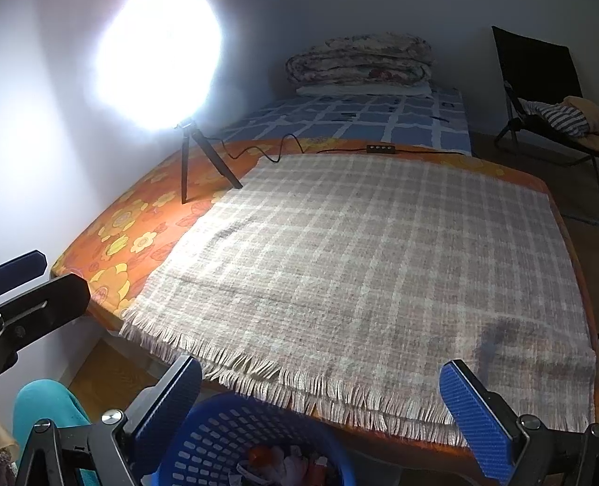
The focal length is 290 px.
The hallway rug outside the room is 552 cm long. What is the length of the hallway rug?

552 cm

Give the depth of the point at [229, 277] relative to the camera. (Unit: mm) Return JSON.

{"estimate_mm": 402}

How far from the camera would you say the tripod near [185, 164] is? (Unit: mm) Return JSON.

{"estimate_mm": 586}

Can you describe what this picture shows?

A gripper faces a fringed plaid blanket spread over orange floral fabric, with a bright light on a tripod, folded bedding behind, a dark chair to the right and a plastic basket below.

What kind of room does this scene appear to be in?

A bedroom

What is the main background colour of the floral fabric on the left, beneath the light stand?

Orange

At what distance from the camera does the blue plastic basket near [204, 459] appear? (Unit: mm) Return JSON.

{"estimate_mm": 330}

